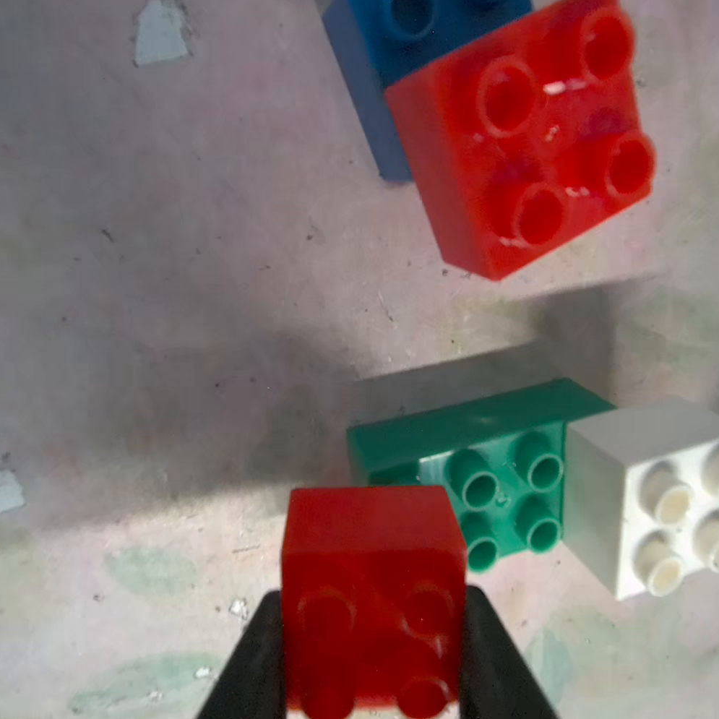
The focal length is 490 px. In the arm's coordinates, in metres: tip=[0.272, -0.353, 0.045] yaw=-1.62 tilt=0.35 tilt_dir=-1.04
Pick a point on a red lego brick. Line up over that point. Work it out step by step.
Red lego brick: at (374, 576)
Spot straight below the gripper: (373, 593)
Error right in the image ≈ -0.004 m
Error up in the image ≈ 0.017 m
Image right, in the arm's axes = (cos(yaw), sin(yaw)) = (cos(-1.62), sin(-1.62)) = (-0.049, -0.999)
Image up, in the arm's axes = (-sin(yaw), cos(yaw)) = (0.999, -0.049)
Move = error right · image right + error up · image up = -0.004 · (-0.049, -0.999) + 0.017 · (0.999, -0.049) = (0.017, 0.003) m
Target = tip + move = (0.272, -0.353) + (0.017, 0.003) = (0.289, -0.350) m
Length of the move = √(0.017² + 0.003²) = 0.017 m
Lined up already (within 0.02 m)? 0.017 < 0.02, so yes
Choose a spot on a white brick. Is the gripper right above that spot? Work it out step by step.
White brick: at (662, 501)
Spot straight below the gripper: (373, 593)
Error right in the image ≈ 0.054 m
Error up in the image ≈ 0.018 m
Image right, in the arm's axes = (cos(yaw), sin(yaw)) = (cos(-1.62), sin(-1.62)) = (-0.049, -0.999)
Image up, in the arm's axes = (-sin(yaw), cos(yaw)) = (0.999, -0.049)
Move = error right · image right + error up · image up = 0.054 · (-0.049, -0.999) + 0.018 · (0.999, -0.049) = (0.015, -0.055) m
Target = tip + move = (0.272, -0.353) + (0.015, -0.055) = (0.287, -0.408) m
Length of the move = √(0.015² + (-0.055)²) = 0.057 m
Lined up (within 0.02 m)? 0.057 ≥ 0.02, so no
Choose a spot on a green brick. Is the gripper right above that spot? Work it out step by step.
Green brick: at (497, 476)
Spot straight below the gripper: (373, 593)
Error right in the image ≈ 0.032 m
Error up in the image ≈ 0.014 m
Image right, in the arm's axes = (cos(yaw), sin(yaw)) = (cos(-1.62), sin(-1.62)) = (-0.049, -0.999)
Image up, in the arm's axes = (-sin(yaw), cos(yaw)) = (0.999, -0.049)
Move = error right · image right + error up · image up = 0.032 · (-0.049, -0.999) + 0.014 · (0.999, -0.049) = (0.012, -0.033) m
Target = tip + move = (0.272, -0.353) + (0.012, -0.033) = (0.284, -0.386) m
Length of the move = √(0.012² + (-0.033)²) = 0.035 m
Lined up (within 0.02 m)? 0.035 ≥ 0.02, so no
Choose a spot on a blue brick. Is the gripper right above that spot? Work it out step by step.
Blue brick: at (415, 3)
Spot straight below the gripper: (373, 593)
Error right in the image ≈ 0.009 m
Error up in the image ≈ 0.099 m
Image right, in the arm's axes = (cos(yaw), sin(yaw)) = (cos(-1.62), sin(-1.62)) = (-0.049, -0.999)
Image up, in the arm's axes = (-sin(yaw), cos(yaw)) = (0.999, -0.049)
Move = error right · image right + error up · image up = 0.009 · (-0.049, -0.999) + 0.099 · (0.999, -0.049) = (0.098, -0.014) m
Target = tip + move = (0.272, -0.353) + (0.098, -0.014) = (0.370, -0.367) m
Length of the move = √(0.098² + (-0.014)²) = 0.099 m
Lined up (within 0.02 m)? 0.099 ≥ 0.02, so no
